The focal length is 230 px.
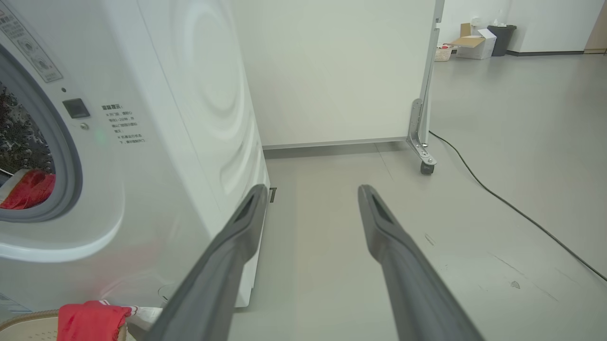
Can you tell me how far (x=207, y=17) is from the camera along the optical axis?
0.409m

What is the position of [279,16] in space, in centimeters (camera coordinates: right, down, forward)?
(-6.8, -56.3, 75.0)

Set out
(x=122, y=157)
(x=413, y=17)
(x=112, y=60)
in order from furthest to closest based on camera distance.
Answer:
(x=413, y=17)
(x=122, y=157)
(x=112, y=60)

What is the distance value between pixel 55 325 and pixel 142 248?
264 mm

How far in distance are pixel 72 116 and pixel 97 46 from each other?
0.107 m

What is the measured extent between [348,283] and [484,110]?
142.5cm

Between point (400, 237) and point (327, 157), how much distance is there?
102.3cm

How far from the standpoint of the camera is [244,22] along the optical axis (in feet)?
2.494

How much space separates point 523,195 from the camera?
737 millimetres

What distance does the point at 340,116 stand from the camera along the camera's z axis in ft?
3.102

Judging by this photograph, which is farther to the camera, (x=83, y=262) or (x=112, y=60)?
(x=83, y=262)

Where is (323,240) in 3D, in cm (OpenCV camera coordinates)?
(6.8, 15.2, 69.4)

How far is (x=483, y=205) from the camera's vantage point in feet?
2.392

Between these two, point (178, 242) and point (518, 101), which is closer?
point (178, 242)

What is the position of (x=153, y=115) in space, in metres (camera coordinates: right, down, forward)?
(-0.159, -0.080, 0.251)

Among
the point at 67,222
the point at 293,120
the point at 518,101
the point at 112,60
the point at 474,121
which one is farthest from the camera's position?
the point at 518,101

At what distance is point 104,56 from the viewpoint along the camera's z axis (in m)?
0.213

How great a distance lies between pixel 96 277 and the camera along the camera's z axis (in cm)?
43.5

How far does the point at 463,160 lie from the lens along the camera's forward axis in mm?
931

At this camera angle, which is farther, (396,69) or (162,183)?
(396,69)

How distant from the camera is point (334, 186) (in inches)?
35.52

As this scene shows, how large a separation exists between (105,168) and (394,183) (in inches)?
32.98

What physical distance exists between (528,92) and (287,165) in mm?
1839
